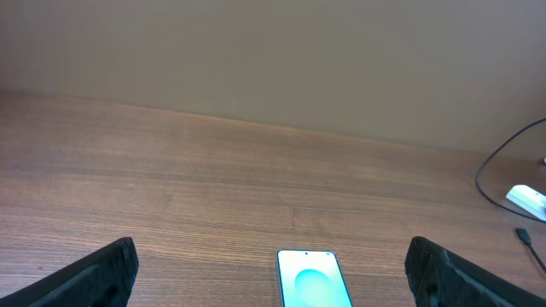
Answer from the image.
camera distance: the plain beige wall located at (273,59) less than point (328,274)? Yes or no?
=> no
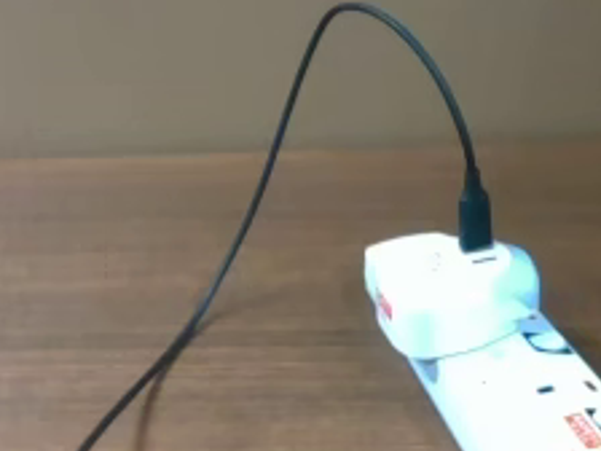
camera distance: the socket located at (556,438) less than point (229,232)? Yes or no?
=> yes
